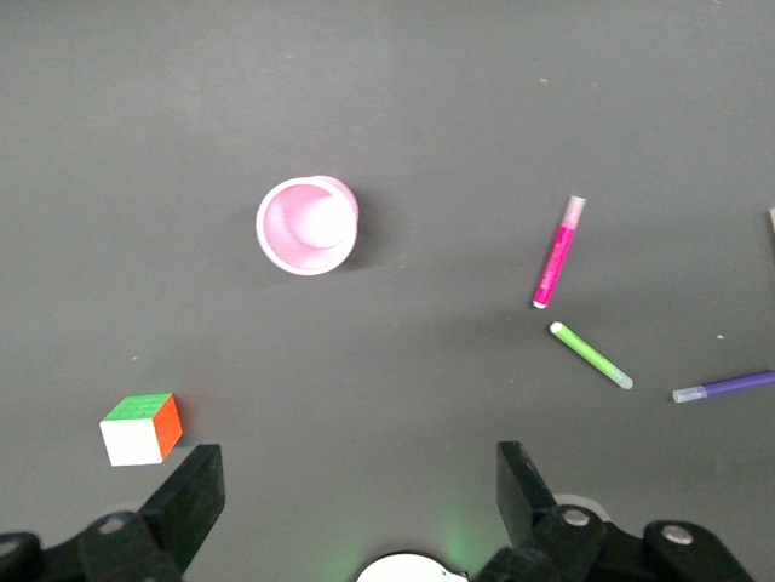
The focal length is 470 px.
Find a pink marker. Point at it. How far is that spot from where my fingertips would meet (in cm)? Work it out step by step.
Where the fingertips would meet: pixel (361, 473), depth ≈ 16.4 cm
Pink marker: pixel (552, 269), depth ≈ 53.8 cm
Ahead = object depth − fingertip depth = 53.8 − 16.4 = 37.4 cm
Right of the fingertips ≈ 19.6 cm
Down from the fingertips ≈ -9.3 cm
Total distance = √(ahead² + right² + down²) = √(37.4² + 19.6² + (-9.3)²) = 43.2 cm
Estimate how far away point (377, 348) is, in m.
0.573
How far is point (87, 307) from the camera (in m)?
0.550
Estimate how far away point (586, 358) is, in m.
0.570
